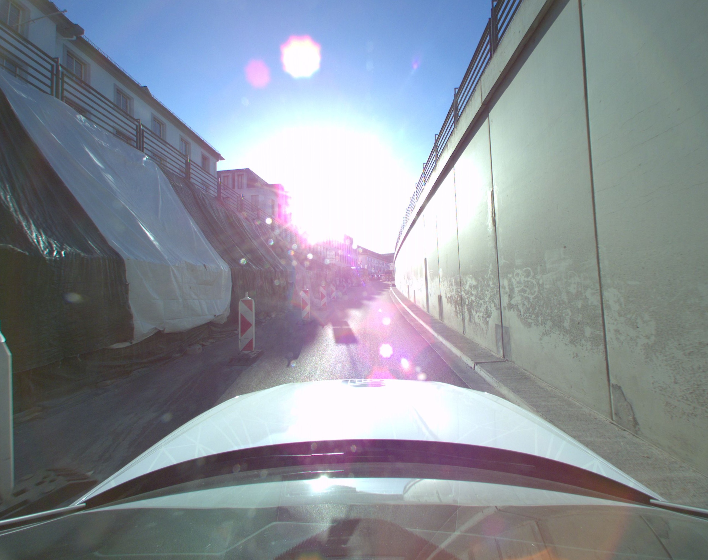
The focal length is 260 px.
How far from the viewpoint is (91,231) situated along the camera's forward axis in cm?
424

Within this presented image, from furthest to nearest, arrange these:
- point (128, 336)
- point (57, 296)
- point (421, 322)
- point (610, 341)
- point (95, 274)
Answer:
1. point (421, 322)
2. point (128, 336)
3. point (95, 274)
4. point (57, 296)
5. point (610, 341)

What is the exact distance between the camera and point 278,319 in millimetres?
10346

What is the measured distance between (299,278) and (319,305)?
1891 millimetres

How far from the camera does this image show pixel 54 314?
3250 millimetres

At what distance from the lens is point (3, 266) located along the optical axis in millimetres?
2856

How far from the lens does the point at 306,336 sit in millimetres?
7085

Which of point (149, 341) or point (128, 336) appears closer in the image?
point (128, 336)

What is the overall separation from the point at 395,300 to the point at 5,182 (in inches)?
589

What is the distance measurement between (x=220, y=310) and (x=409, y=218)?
10333 mm

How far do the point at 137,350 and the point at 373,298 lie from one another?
14.7 metres

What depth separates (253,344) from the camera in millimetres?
5238

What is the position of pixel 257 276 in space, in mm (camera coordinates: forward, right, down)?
(9575, -3662, -69)

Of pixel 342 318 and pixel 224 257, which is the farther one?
pixel 342 318

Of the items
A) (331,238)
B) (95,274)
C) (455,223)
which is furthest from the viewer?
(331,238)

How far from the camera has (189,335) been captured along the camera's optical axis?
19.7 feet

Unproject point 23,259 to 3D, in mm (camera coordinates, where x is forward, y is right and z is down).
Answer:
(3017, -3817, -207)

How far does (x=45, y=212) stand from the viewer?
12.2 ft

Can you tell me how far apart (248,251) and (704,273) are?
36.8 feet

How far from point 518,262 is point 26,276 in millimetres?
6266

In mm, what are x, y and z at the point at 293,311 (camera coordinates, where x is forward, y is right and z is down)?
(12639, -3136, 1534)

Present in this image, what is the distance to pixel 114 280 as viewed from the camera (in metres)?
4.12

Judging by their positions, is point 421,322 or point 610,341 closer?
point 610,341
